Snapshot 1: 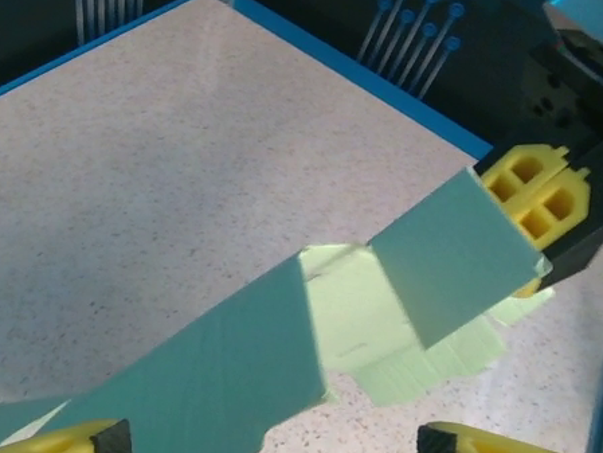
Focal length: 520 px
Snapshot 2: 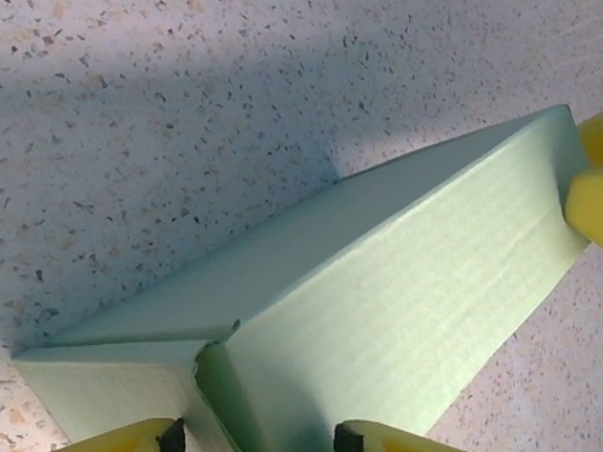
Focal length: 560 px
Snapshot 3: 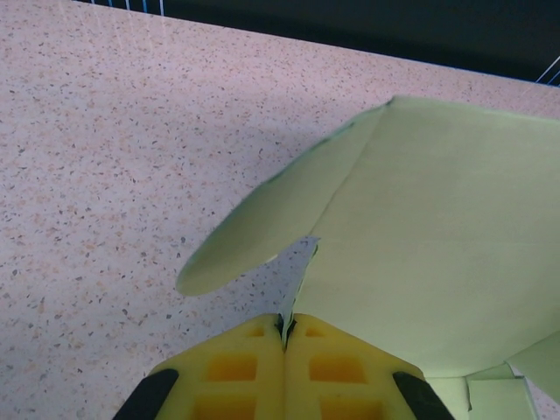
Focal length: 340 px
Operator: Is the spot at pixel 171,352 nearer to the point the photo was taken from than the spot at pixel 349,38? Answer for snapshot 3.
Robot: Yep.
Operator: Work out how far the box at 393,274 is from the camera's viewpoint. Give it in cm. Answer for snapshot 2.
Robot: I'd estimate 11.2 centimeters.
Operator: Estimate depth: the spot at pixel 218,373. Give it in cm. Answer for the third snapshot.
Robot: Maybe 7.0 centimeters.
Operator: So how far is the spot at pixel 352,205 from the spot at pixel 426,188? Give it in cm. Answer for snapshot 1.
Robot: Somewhere around 11.6 centimeters.
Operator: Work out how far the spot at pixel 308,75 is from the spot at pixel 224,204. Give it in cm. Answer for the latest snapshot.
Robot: Roughly 18.7 centimeters.
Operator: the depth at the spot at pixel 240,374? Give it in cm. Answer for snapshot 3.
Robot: About 7.1 centimeters from the camera.
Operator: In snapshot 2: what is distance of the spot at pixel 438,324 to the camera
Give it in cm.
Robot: Around 11.8 centimeters.
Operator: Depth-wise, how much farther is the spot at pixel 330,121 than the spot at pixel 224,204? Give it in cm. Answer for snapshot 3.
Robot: That's about 7.2 centimeters.
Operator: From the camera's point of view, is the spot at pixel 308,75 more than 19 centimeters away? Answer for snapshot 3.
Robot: Yep.
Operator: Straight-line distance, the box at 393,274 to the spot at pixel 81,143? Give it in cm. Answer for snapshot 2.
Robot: 11.5 centimeters or so.
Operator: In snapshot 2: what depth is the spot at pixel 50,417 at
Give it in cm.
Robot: It's roughly 15.5 centimeters from the lens.
